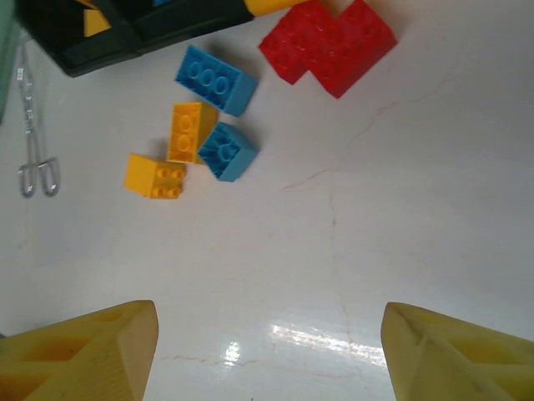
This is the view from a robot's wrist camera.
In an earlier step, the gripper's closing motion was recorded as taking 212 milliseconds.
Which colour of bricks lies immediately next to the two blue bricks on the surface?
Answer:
Yellow bricks lie immediately next to the two blue bricks.
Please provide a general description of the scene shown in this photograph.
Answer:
Several toy building bricks in blue, yellow and red rest on a pale, glossy surface, with part of a black container visible at the top edge. A metal tool with looped handles lies at the left. Two yellow gripper fingers extend into view from the lower corners.
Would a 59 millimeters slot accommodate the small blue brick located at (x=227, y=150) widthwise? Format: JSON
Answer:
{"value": true}
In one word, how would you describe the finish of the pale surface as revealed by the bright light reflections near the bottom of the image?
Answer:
Glossy
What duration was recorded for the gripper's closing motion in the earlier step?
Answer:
The recorded duration of the closing motion was 212 milliseconds.
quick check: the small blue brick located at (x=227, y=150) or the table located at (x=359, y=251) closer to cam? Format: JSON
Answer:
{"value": "table"}
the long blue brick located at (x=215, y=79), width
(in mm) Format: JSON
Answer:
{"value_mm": 31}
